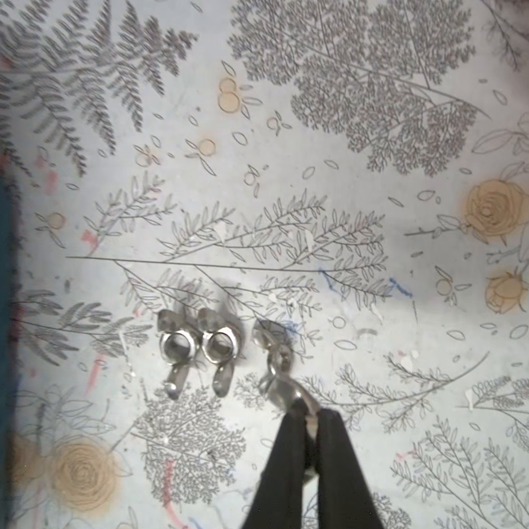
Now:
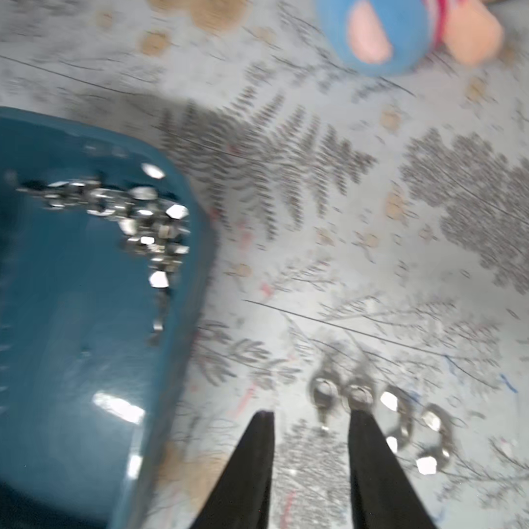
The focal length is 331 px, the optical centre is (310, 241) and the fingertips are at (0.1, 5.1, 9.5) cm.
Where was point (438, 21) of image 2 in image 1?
out of view
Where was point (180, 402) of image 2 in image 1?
[20, 392]
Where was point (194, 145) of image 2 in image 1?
out of view
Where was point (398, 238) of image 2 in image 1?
[241, 136]
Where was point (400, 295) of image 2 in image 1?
[256, 209]
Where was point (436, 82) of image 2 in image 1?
out of view
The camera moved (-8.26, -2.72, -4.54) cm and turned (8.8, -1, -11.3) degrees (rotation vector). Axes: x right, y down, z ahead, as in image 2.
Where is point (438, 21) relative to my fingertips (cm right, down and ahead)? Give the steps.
In image 1: out of view, so can't triangulate
Estimated depth: about 18.4 cm
Right of the camera: about 7.2 cm
Down from the camera: about -11.5 cm
From the fingertips = (right, down, depth) - fingertips = (7.2, -11.5, 18.4) - (0.1, 5.1, 9.5) = (7.1, -16.6, 8.9) cm
Between the fingers? no
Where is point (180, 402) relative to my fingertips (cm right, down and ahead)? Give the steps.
In image 1: (20, 392)
Lens distortion: small
Corrected for the turn = (20, 392) rotated by (-8.8, 1, 11.3) degrees = (-21, 390)
Disparity in x = -21 - 180 = -201 px
Pixels from centre = -21 - 310 = -331 px
Depth = (focal length * move right - pixels from centre * move ahead) / disparity = (331 * (-8.26) - (-331) * (-4.54)) / (-201) = (-2734.06 - 1502.74) / (-201) = -4236.8 / (-201) = 21.1 cm
Right of the camera: about -8.3 cm
Down from the camera: about 9.6 cm
From the fingertips = (right, down, depth) - fingertips = (-8.3, 9.6, 21.1) - (0.1, 5.1, 9.5) = (-8.4, 4.5, 11.6) cm
Between the fingers? no
